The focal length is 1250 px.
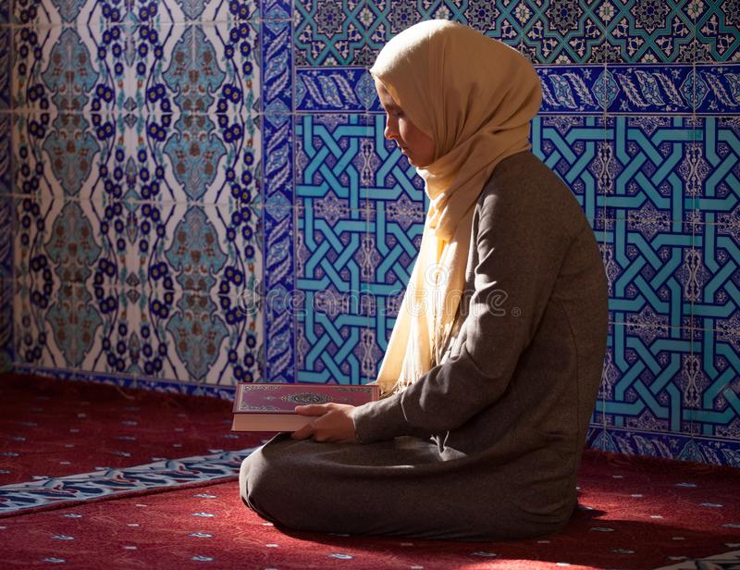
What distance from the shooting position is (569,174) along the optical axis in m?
3.89

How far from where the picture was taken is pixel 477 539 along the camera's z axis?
278 cm

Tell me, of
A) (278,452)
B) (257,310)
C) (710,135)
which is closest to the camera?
(278,452)

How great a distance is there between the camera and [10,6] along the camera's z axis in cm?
505

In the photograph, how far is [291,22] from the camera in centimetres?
438

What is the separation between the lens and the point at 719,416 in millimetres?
3752

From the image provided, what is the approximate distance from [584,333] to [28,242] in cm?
308

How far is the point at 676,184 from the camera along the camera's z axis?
3.74m

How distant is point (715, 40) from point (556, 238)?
4.26ft

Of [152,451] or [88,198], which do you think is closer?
[152,451]

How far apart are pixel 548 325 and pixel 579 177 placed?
49.4 inches

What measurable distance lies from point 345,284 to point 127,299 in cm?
103

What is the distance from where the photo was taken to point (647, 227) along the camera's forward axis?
149 inches

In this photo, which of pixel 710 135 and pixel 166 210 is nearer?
pixel 710 135

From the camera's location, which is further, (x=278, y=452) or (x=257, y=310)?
(x=257, y=310)

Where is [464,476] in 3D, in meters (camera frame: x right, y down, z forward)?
(0.21, 0.42, 2.76)

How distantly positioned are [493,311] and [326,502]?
585mm

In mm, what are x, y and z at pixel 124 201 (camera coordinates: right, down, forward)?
(-953, -325, 4867)

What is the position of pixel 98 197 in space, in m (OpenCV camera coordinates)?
(-1.07, -0.34, 4.94)

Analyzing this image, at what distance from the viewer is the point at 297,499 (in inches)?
112

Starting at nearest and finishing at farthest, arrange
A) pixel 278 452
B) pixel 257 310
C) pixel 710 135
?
pixel 278 452
pixel 710 135
pixel 257 310

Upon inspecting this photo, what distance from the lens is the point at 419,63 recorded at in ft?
9.18

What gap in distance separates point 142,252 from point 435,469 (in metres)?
2.39
